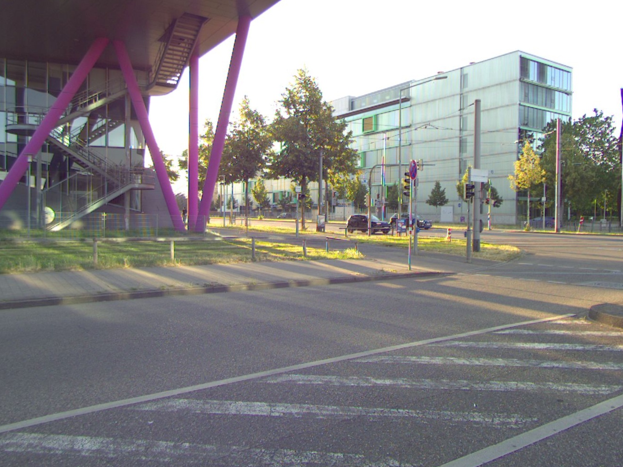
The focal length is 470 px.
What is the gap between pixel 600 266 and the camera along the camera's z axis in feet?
51.2

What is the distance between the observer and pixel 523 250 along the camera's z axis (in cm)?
2133

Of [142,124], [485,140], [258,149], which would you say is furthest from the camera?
[485,140]

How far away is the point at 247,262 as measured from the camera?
45.0 ft

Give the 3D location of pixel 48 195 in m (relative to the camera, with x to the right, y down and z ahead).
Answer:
(-18.84, -2.59, 32.31)

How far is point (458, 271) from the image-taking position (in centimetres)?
1438

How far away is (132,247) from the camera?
59.5 feet

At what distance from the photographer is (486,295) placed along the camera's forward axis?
975cm

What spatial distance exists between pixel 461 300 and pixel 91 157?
2982 centimetres

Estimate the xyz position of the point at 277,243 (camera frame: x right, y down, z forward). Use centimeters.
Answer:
(-158, 46, 2138)

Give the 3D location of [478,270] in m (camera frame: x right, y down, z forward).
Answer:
(5.01, 1.06, 14.74)

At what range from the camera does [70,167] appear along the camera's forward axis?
1304 inches

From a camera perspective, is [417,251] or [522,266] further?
[417,251]

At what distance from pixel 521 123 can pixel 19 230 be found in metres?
73.4

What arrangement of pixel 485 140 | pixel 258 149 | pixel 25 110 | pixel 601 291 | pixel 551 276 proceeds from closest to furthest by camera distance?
pixel 601 291
pixel 551 276
pixel 25 110
pixel 258 149
pixel 485 140

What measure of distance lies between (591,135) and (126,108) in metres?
65.1

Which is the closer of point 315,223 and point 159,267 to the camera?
point 159,267

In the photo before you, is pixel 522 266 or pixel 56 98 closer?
pixel 522 266

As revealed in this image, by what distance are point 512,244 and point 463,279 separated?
11830mm

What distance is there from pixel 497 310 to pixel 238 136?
44.6 metres

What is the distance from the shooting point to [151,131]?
3043 cm

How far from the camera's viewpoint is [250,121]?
48.4 m

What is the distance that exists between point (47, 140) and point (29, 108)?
4.00 metres
